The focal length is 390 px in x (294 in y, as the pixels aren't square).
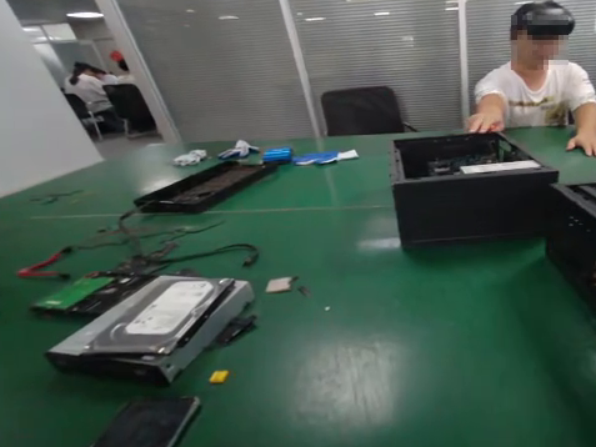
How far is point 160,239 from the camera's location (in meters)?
0.952

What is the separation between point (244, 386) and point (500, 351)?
0.288 meters

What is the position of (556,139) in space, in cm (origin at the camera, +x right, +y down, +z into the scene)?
(102.6, -44.6, 133.1)

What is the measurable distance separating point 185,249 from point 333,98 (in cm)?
193.6

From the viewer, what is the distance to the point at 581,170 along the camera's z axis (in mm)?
1364

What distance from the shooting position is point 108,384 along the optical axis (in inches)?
20.92

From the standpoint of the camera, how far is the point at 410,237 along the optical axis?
66.6 centimetres

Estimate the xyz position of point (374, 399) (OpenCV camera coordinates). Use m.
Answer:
(0.081, 0.239, 0.421)

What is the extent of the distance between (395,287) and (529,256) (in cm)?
22.3

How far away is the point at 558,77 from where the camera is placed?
1.224 meters

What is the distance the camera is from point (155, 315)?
565 millimetres

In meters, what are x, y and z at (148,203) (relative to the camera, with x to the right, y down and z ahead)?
(-0.348, -0.073, 1.122)

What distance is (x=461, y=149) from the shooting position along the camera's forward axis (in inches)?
33.85

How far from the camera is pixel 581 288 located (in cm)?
46.5

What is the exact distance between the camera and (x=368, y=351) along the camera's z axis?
482 mm

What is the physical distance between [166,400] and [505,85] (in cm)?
143.0
